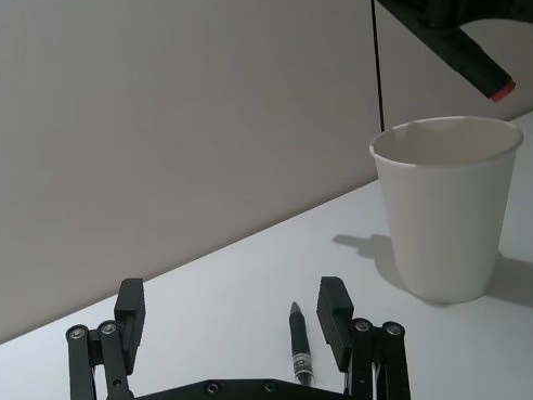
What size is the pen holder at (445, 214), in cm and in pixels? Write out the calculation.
True size ≈ 13.4 cm
Opposite edges: (412, 294), (452, 116)
Size in the image = √((452 - 412)² + (294 - 116)²) = 182 px
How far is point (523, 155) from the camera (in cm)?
46.1
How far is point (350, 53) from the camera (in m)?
0.43
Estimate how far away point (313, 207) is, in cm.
48.0
